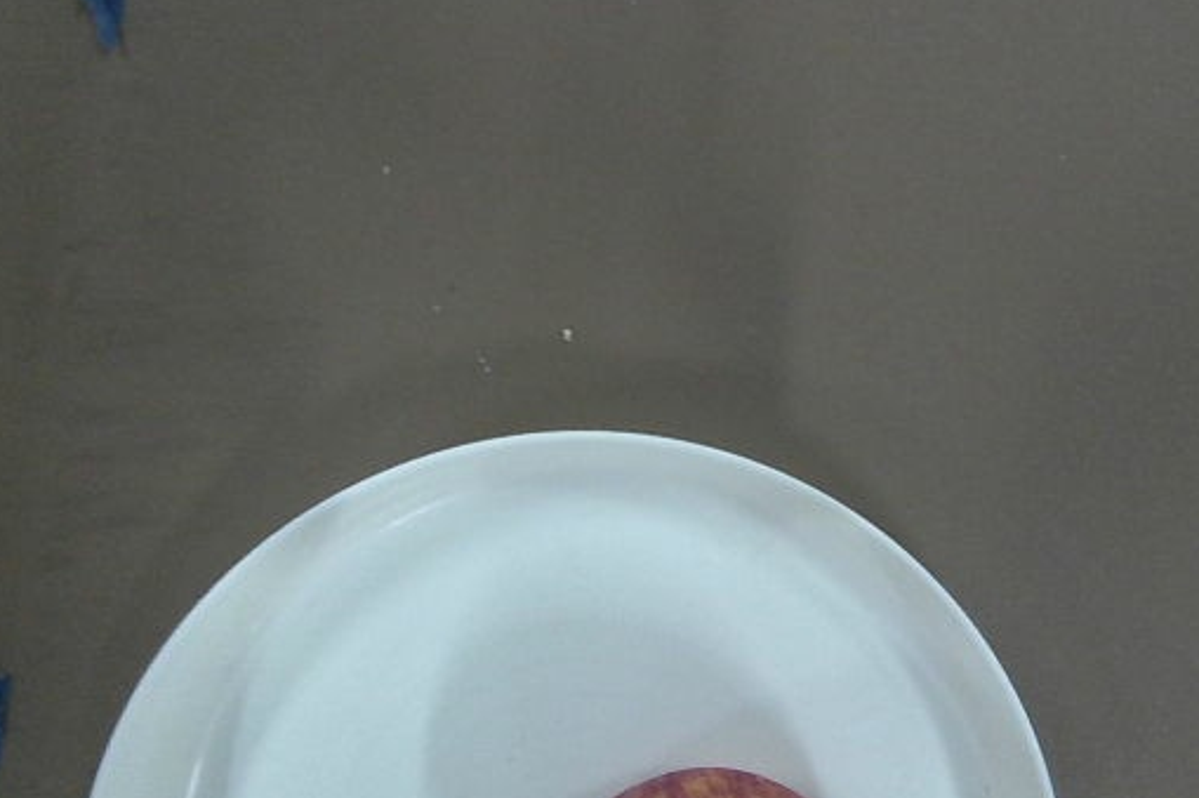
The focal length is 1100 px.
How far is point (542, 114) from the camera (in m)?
0.222
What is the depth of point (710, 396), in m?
0.223
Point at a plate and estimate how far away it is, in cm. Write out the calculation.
Location: (373, 679)
Edges: (154, 660), (997, 660)
Size in pixels = 997 - 154 = 843 px
Physical size ≈ 15.5 cm
Depth = focal length * physical size / size in pixels = 1100 * 15.5 / 843 = 20.2 cm
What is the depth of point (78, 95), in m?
0.219
